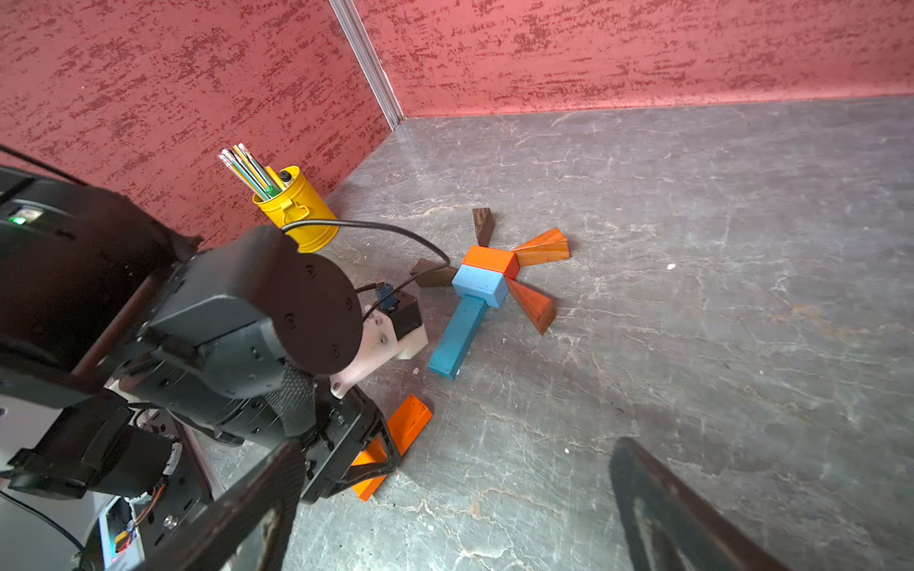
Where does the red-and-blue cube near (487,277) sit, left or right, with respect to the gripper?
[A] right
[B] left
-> A
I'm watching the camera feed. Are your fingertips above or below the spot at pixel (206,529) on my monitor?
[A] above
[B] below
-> A
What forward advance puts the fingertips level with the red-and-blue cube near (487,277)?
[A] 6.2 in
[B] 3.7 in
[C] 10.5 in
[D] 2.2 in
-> C
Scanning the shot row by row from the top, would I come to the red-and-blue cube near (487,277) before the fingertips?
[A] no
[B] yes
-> B
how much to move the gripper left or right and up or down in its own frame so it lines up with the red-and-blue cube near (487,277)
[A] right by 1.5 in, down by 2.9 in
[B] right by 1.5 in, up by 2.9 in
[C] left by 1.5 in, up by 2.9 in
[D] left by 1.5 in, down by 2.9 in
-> A
